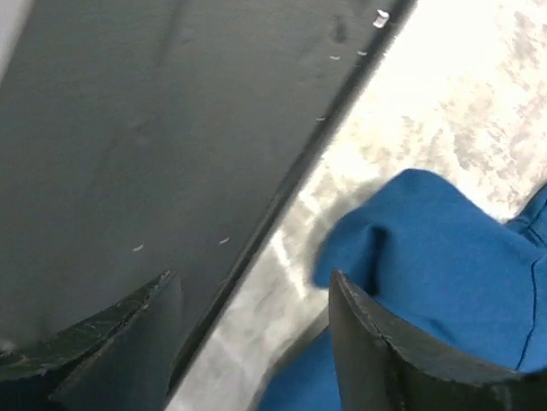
What distance is the surface at (380, 182) from the camera at? Tell me briefly.

Roughly 7.2 inches from the viewpoint.

how far away is the surface at (449, 77) from the camera in this shot
Answer in a sentence.

It's about 6.8 inches away.

Compute the norm of the vector from the surface at (380, 182) to the surface at (191, 134). Tell me briefly.

Straight line: 3.1 inches.

Compute the depth of the surface at (170, 72) in camera coordinates. Tell me briefly.

Looks like 6.7 inches.

what is distance of the surface at (208, 101) to the camera
Answer in a sentence.

The depth is 6.8 inches.

distance the surface at (208, 101) and the surface at (468, 339)
Tell me briefly.

roughly 5.4 inches

For this image, determine the depth of the surface at (241, 5). Tell me briefly.

Maybe 6.5 inches.

Estimate how far from the lens the surface at (468, 339) is. Answer in a sentence.

I'd say 6.7 inches.

